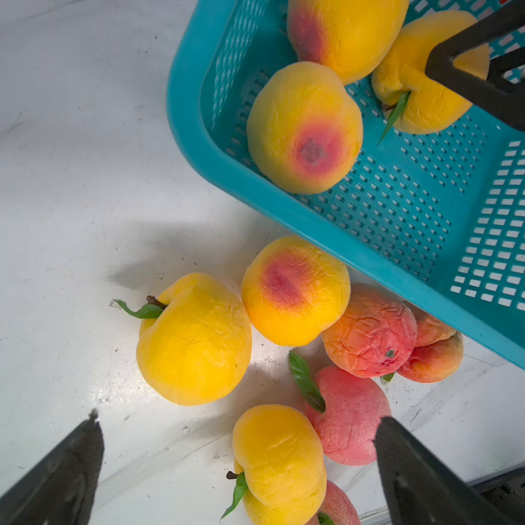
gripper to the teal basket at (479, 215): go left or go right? right
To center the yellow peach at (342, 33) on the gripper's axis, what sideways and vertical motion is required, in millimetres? 71 mm right, 124 mm up
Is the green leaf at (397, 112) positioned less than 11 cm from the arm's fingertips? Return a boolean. false
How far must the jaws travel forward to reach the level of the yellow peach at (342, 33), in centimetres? about 16.2 cm
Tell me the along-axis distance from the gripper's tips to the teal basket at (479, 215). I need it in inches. about 9.1 in
